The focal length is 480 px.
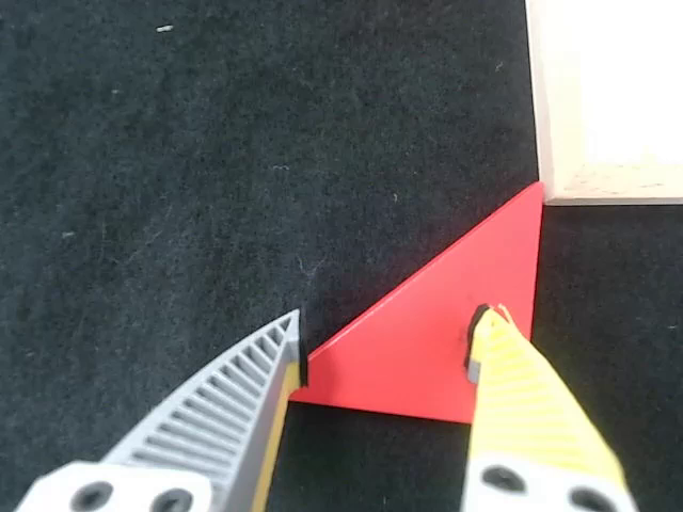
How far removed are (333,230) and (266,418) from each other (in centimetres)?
6.0

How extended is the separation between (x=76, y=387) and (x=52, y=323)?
0.019m

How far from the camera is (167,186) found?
0.139 metres

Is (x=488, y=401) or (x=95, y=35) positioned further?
(x=95, y=35)

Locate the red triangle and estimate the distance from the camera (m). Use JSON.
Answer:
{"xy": [438, 309], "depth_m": 0.128}

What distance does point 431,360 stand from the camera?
0.125m

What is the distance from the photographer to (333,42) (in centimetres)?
14.5

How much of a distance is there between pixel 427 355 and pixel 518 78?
0.286 ft

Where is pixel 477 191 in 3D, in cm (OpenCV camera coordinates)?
(4.3, -1.7, 14.2)

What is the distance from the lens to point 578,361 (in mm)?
138

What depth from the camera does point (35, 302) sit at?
0.438ft

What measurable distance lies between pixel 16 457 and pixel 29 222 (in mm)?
63

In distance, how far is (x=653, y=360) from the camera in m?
0.139

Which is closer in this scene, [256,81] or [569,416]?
[569,416]

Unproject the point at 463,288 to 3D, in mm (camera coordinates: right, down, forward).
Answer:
(36, 10, 130)

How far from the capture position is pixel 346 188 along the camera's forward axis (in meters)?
0.141

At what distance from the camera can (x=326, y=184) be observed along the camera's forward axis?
140 millimetres
